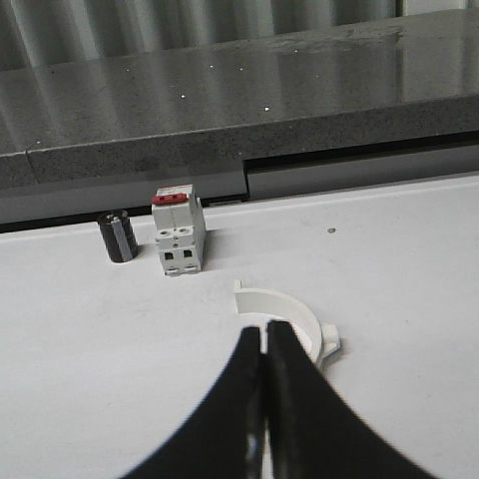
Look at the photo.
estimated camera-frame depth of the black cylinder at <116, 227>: 0.47m
